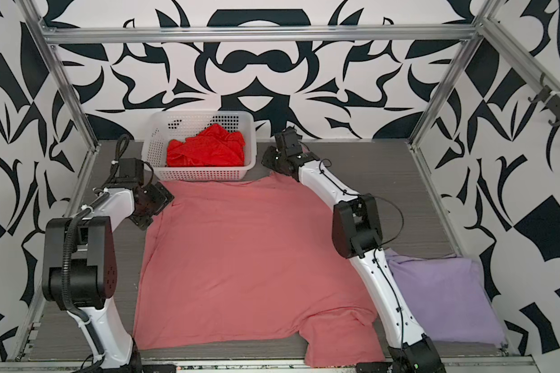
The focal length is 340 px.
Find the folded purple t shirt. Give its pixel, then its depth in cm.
(449, 294), 86.1 cm
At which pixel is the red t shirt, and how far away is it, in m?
(215, 145), 1.143 m
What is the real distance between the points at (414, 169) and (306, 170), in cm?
54.9
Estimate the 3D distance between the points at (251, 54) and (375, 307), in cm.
76.1
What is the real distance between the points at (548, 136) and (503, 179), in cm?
15.8
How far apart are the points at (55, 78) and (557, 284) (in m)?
1.37
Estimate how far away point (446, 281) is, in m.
0.88
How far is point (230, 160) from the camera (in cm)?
112.7
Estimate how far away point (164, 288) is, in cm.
89.4
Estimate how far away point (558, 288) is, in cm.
71.2
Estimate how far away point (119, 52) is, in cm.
101.7
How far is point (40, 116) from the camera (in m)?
0.98
